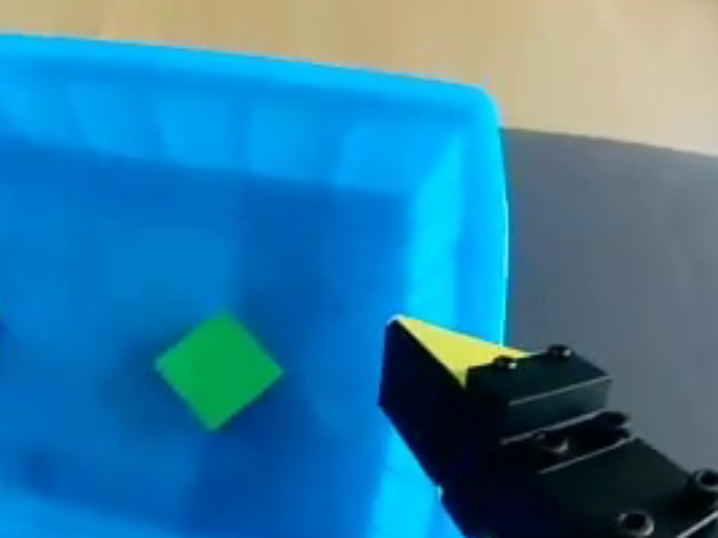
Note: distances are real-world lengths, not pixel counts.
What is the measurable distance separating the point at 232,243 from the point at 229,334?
0.048 metres

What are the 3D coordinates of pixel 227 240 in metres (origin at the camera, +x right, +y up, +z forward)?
(-0.052, 0.011, 0.224)

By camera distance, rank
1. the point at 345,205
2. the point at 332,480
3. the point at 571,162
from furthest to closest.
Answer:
the point at 571,162 > the point at 345,205 > the point at 332,480

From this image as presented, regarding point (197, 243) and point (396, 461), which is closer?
point (396, 461)

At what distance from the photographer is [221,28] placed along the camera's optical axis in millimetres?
1090

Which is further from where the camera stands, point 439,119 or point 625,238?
point 625,238

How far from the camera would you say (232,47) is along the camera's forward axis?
1083mm

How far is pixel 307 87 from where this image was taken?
0.173 metres

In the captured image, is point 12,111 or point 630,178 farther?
point 630,178

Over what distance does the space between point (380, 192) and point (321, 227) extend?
28mm

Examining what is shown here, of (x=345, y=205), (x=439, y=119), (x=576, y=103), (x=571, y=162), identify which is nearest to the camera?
(x=439, y=119)

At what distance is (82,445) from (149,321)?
57 millimetres

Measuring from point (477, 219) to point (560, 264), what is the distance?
9.3 cm

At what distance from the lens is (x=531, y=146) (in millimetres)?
258

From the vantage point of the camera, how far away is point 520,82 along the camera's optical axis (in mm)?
1161

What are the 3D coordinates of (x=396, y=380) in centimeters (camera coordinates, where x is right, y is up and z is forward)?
(0.8, -2.2, 11.3)

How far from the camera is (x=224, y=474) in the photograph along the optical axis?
0.659ft

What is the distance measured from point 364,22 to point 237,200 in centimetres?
104.1

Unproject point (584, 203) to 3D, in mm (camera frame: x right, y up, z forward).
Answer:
(108, 25, 255)

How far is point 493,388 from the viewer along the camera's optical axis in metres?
0.083

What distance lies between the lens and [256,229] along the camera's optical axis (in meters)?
0.227

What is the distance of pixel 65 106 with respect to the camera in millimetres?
185

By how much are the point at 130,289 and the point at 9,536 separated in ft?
0.360
